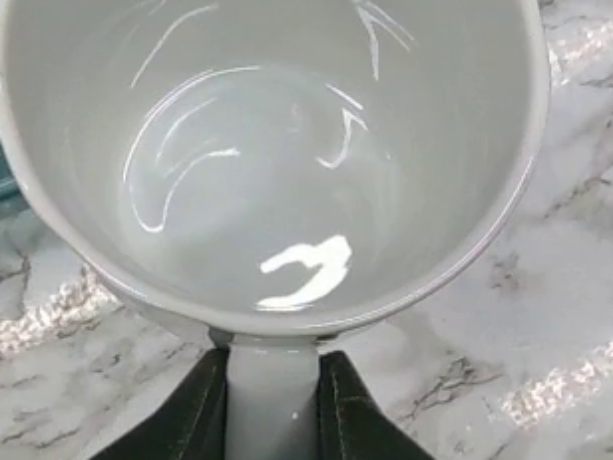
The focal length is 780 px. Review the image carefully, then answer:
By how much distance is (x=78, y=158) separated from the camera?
5.57 inches

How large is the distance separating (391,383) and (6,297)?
154 mm

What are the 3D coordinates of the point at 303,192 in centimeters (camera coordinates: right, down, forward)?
(-0.1, -0.8, 16.4)

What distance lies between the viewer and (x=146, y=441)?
98 millimetres

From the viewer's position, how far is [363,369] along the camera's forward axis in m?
0.30

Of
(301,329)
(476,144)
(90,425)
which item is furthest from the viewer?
(90,425)

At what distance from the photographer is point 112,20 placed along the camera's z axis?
14.3 cm

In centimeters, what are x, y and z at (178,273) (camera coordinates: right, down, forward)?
(-2.6, 0.9, 15.7)

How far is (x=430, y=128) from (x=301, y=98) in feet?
0.10

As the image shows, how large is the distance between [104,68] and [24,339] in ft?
0.62

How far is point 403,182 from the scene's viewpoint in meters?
0.16

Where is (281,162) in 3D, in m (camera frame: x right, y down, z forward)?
(-0.005, -0.014, 0.164)

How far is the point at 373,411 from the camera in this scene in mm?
109

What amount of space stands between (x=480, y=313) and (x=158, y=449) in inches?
8.96

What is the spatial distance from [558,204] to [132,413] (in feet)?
0.61

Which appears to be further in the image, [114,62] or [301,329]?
[114,62]

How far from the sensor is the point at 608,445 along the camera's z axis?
30.2 centimetres

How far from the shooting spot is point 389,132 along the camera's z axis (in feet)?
0.53

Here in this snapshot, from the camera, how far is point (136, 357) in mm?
303

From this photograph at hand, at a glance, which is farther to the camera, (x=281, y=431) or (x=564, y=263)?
(x=564, y=263)

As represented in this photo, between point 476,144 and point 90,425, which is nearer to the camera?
point 476,144

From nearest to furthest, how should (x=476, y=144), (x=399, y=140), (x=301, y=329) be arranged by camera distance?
1. (x=301, y=329)
2. (x=476, y=144)
3. (x=399, y=140)
